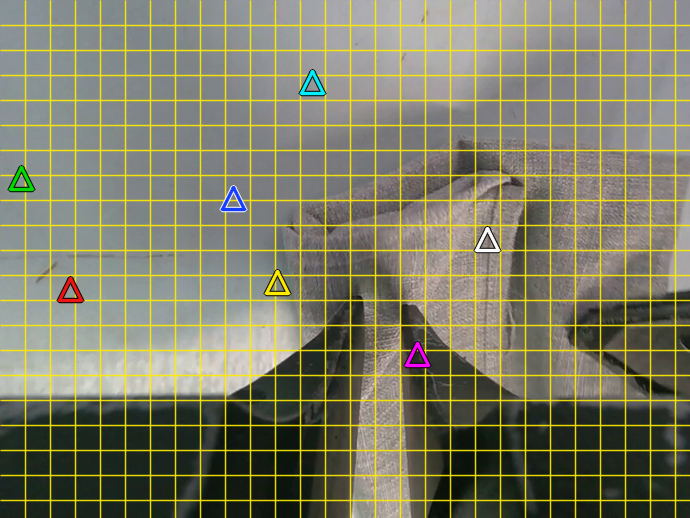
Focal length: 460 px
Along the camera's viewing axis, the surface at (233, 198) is 5 in out.
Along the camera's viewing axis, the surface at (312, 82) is 5 in out.
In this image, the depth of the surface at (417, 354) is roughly 4 in.
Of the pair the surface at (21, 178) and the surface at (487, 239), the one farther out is the surface at (487, 239).
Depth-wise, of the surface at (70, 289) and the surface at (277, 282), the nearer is the surface at (70, 289).
